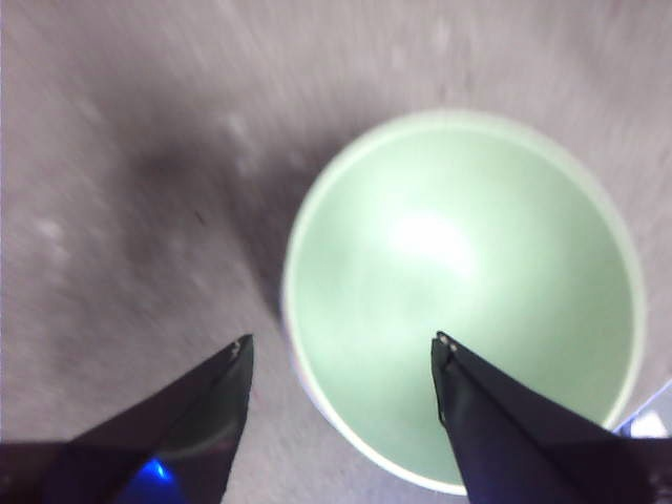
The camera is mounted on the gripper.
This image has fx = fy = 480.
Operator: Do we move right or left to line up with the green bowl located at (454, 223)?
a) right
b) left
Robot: a
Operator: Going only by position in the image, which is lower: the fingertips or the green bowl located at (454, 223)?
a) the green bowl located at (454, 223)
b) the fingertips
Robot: b
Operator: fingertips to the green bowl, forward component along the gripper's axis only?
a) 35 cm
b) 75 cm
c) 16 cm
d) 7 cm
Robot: c
